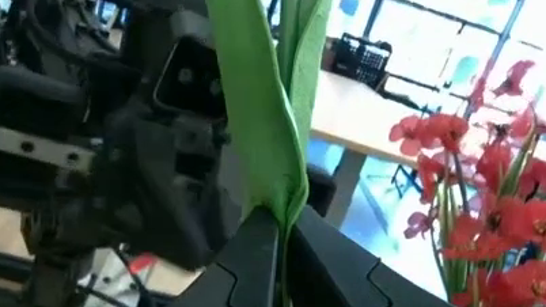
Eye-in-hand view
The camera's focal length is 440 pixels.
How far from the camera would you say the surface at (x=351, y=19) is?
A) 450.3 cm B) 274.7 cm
A)
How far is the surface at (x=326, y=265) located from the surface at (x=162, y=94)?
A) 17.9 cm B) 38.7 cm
A)
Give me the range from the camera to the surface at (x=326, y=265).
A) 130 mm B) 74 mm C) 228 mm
B)
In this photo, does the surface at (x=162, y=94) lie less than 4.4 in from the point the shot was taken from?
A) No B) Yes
A)
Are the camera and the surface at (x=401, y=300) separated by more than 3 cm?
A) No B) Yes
B)
